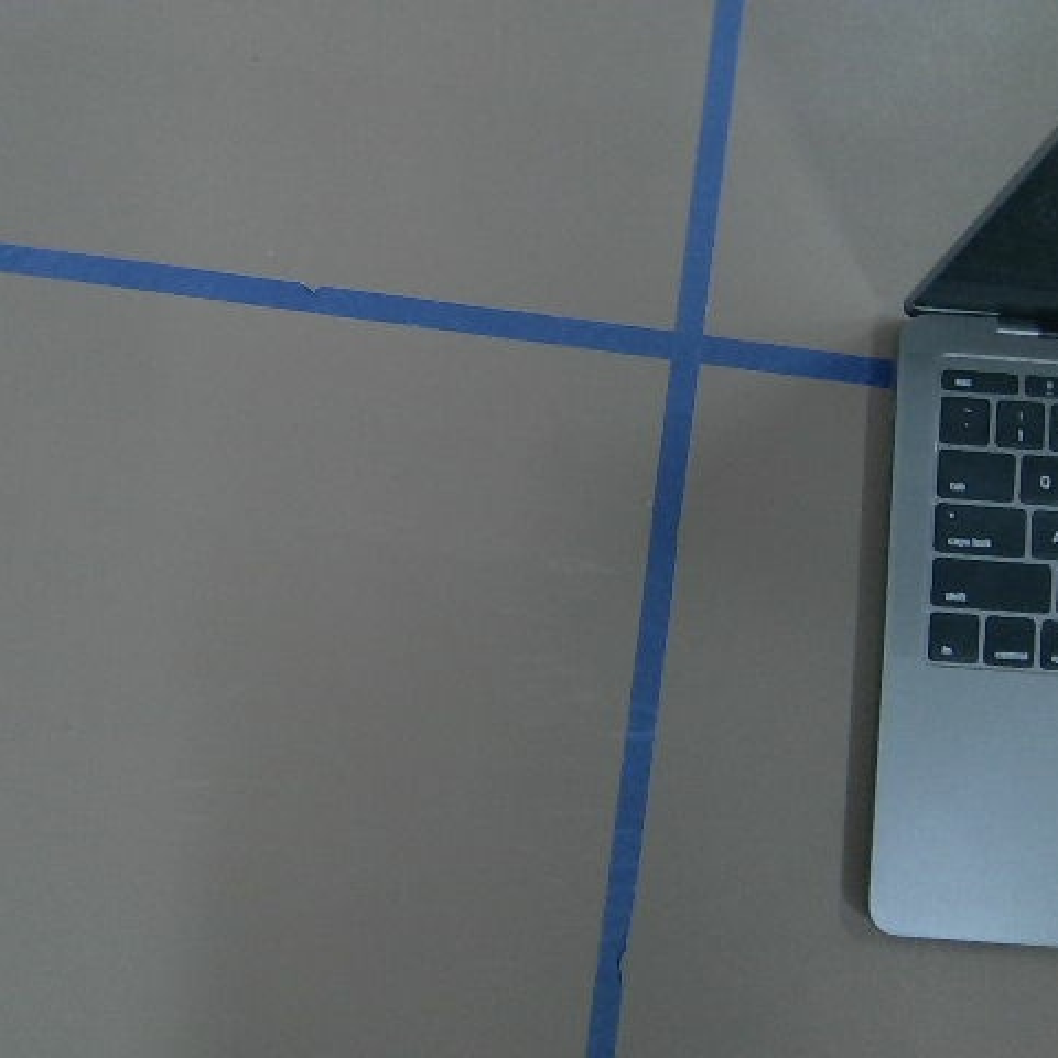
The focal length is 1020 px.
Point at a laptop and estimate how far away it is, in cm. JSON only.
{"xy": [981, 843], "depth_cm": 35.1}
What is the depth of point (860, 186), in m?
0.365
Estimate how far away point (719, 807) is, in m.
0.360
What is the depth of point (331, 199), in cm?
36.3
